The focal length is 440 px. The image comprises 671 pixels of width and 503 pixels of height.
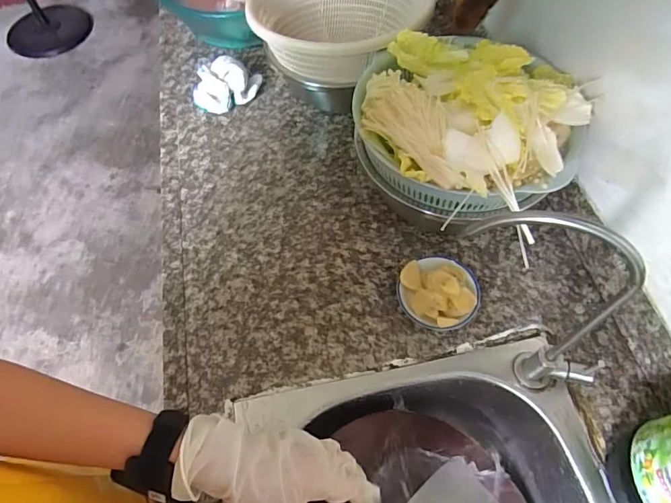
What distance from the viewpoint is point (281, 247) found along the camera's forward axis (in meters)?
0.596

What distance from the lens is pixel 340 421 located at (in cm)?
48.9

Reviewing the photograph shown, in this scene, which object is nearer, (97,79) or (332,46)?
(332,46)

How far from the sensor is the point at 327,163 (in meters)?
0.673

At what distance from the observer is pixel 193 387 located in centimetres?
50.5

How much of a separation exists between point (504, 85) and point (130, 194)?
1487mm

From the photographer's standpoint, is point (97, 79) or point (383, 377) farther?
point (97, 79)

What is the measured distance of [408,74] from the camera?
54.1cm

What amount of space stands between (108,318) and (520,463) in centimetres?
124.6

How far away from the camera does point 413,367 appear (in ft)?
1.668

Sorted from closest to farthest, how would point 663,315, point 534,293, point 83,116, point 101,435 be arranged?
1. point 101,435
2. point 663,315
3. point 534,293
4. point 83,116

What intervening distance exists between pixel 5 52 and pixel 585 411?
8.688 feet

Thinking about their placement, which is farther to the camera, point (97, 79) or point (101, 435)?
point (97, 79)

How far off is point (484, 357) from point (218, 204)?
0.408m

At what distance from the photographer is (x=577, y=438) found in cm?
47.0

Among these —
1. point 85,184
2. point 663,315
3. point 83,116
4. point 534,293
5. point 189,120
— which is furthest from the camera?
point 83,116

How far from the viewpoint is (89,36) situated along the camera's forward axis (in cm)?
219.1

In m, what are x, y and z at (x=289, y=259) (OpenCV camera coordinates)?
(-0.061, 0.011, 0.587)

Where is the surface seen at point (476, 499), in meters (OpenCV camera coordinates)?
(0.148, 0.260, 0.464)

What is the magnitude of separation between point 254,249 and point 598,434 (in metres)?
0.452

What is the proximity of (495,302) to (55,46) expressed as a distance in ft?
8.033

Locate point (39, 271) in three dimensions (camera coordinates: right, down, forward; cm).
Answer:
(-97.6, 6.5, 146.7)

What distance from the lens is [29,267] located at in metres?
1.481
